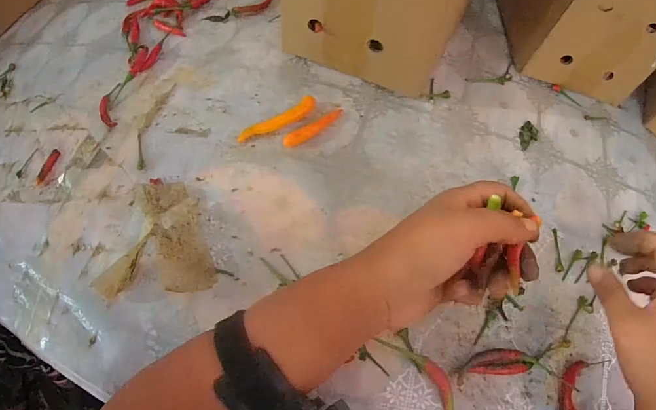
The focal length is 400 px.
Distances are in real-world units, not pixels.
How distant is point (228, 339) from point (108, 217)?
0.178m

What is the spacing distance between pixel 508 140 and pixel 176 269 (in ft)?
1.016

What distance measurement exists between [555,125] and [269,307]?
339 millimetres

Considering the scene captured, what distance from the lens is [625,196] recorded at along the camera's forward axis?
0.335 metres

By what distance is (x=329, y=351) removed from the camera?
209mm

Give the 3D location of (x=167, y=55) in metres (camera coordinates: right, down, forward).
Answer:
(-0.182, -0.159, 0.390)

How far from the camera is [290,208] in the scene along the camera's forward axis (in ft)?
1.020

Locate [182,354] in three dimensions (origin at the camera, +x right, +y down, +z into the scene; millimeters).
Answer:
(-88, 79, 208)

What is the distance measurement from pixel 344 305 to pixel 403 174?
0.506ft

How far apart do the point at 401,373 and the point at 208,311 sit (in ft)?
0.472

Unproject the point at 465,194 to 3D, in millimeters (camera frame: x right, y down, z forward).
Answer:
(86, -7, 244)

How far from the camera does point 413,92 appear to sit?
36.3cm

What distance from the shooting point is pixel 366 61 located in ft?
1.145

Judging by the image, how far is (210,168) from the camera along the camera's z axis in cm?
32.7

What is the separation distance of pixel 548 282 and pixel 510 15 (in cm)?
33.4

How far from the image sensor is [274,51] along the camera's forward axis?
390mm

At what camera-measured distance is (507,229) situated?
21.1 centimetres

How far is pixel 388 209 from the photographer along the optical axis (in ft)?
1.023
